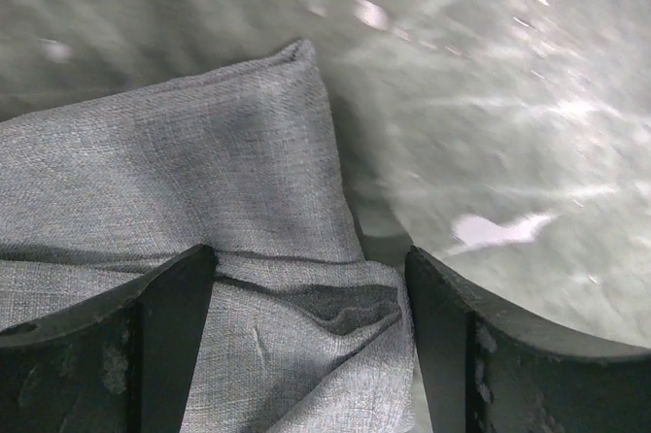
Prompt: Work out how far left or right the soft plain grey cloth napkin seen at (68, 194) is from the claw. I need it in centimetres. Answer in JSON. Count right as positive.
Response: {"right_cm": -7.9}

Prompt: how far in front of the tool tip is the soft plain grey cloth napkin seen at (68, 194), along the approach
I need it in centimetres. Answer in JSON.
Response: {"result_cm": 0.7}

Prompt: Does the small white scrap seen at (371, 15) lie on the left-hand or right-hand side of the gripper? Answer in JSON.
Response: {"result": "right"}

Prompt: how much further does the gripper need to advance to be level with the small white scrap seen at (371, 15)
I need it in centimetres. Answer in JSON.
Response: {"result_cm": 3.5}

